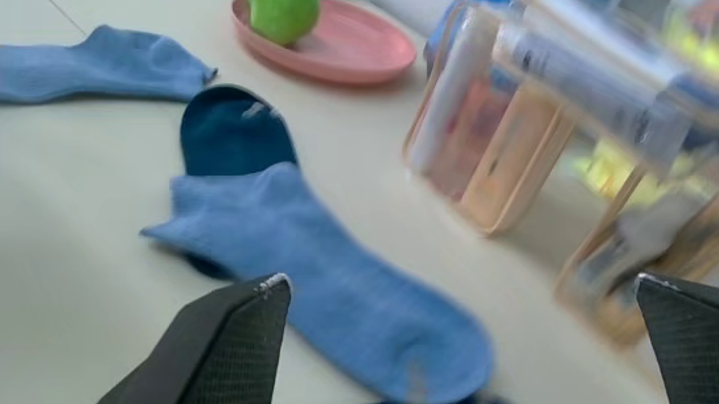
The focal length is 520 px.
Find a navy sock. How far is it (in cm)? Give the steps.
Location: (235, 128)
Opposite edges: (180, 138), (284, 121)
Apparent span = √((284 − 180)² + (138 − 121)²) = 105 px
Physical span ≈ 7.9 cm
Distance = focal length × physical span ÷ apparent span = 520 × 7.9 ÷ 105 = 39.1 cm
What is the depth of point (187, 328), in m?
0.072
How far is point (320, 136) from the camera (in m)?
0.427
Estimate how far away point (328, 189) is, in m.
0.375
